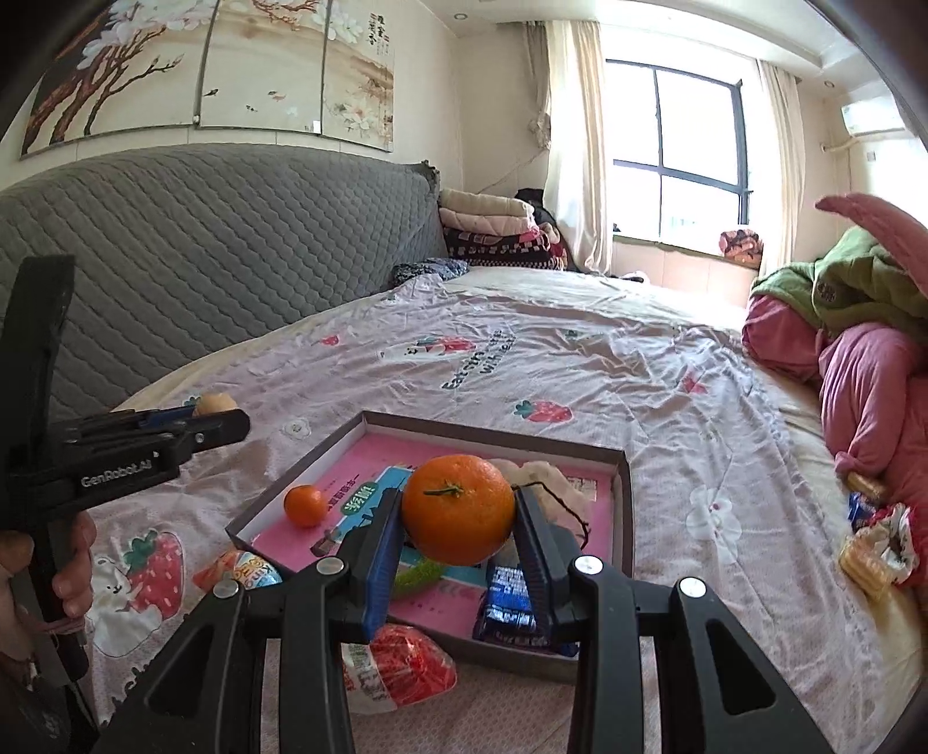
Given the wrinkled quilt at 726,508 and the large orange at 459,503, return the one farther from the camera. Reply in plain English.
It would be the wrinkled quilt.
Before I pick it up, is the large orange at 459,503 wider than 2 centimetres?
yes
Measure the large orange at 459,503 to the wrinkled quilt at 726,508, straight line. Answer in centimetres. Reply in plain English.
Looks like 33.2 centimetres.
